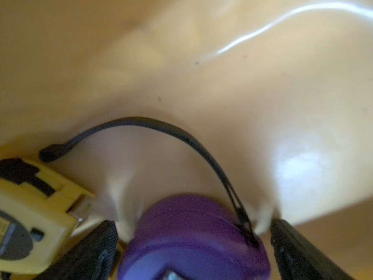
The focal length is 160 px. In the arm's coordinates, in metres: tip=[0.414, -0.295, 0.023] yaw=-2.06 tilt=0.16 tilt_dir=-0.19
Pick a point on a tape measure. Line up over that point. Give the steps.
Tape measure: pixel (5, 224)
Where the gripper would land: (189, 232)
Offset right in the picture ~ -0.079 m
Offset up in the picture ~ 0.023 m
Picture right, in the arm's axes = (cos(yaw), sin(yaw)) = (cos(-2.06), sin(-2.06)) = (-0.470, -0.883)
Picture up, in the arm's axes = (-sin(yaw), cos(yaw)) = (0.883, -0.470)
Move = offset right * picture right + offset up * picture up = -0.079 * (-0.470, -0.883) + 0.023 * (0.883, -0.470) = (0.057, 0.059) m
New position = tip + move = (0.414, -0.295) + (0.057, 0.059) = (0.471, -0.236) m
Length of the move = sqrt(0.057**2 + 0.059**2) = 0.082 m
Lined up before the move (within 0.02 m)? 0.082 >= 0.02, so no
